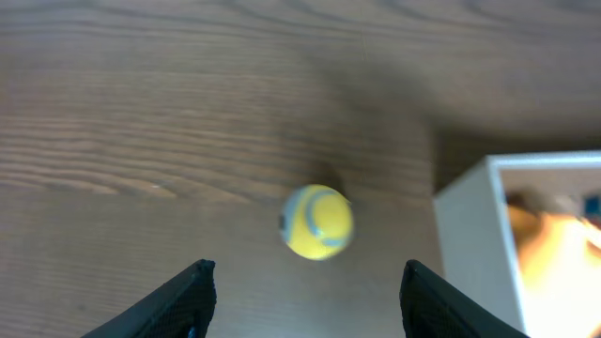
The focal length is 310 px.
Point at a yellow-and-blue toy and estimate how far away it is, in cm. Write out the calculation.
Location: (315, 222)
Edges: (305, 257), (328, 188)
Apparent span = √((328 - 305)² + (257 - 188)²) = 73 px
Actual span ≈ 5.5 cm
Depth = focal length × actual span / apparent span = 310 × 5.5 / 73 = 23.4 cm
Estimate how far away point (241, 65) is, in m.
0.34
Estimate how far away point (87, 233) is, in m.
0.29
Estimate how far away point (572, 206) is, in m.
0.26
